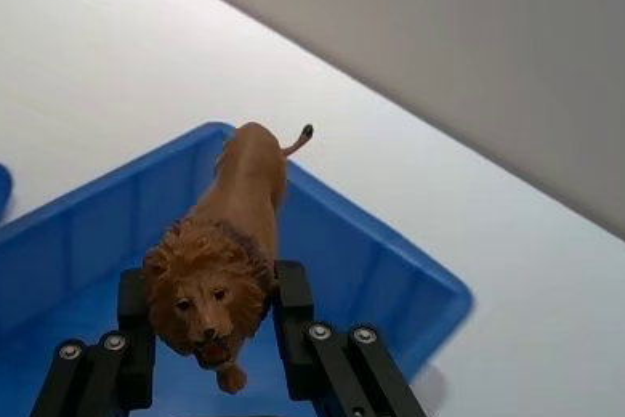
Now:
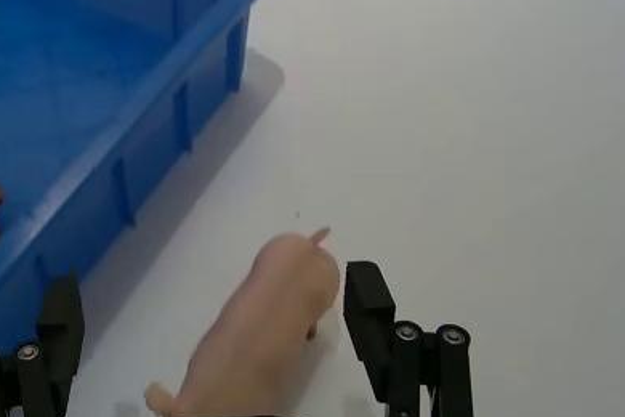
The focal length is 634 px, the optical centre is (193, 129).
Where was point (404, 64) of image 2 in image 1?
[570, 410]
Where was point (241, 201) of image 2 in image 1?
out of view
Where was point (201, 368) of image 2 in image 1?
out of view
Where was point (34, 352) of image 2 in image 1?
on the gripper
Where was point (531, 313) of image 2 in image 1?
out of view
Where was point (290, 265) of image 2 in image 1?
out of view
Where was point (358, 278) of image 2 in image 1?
on the gripper
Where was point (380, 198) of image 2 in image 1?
out of view
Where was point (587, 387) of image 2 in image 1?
out of view
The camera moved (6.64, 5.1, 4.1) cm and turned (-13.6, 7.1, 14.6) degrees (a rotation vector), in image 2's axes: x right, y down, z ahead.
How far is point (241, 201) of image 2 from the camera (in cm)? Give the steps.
Same point in image 1: out of view, so can't triangulate
Depth by eye ≈ 28.2 cm
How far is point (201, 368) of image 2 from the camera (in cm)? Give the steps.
Same point in image 1: out of view, so can't triangulate
Depth by eye ≈ 19.1 cm
